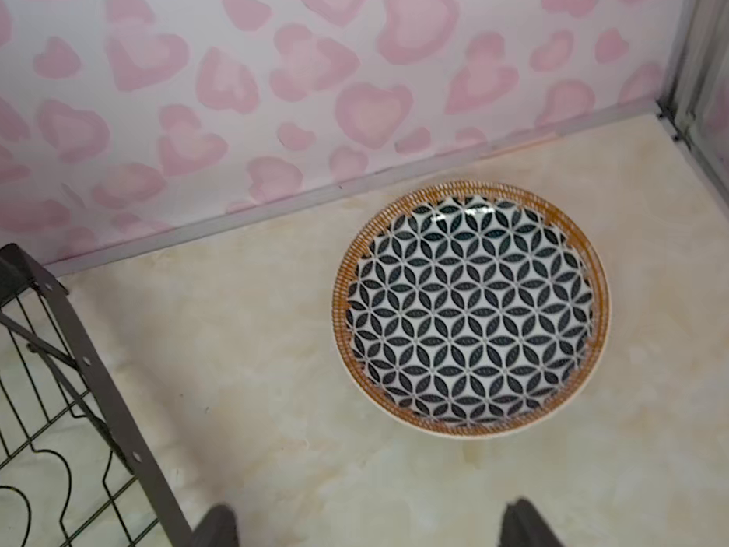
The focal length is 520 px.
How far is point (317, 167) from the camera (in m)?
0.533
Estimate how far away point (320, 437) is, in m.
0.390
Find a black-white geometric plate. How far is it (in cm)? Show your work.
Position in the image: (469, 299)
Opposite edges: (333, 309), (607, 309)
Size in the image = 607 - 333 = 274 px
Real size ≈ 19.9 cm
Depth = focal length · real size / size in the image = 520 · 19.9 / 274 = 37.8 cm
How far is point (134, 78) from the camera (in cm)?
43.4
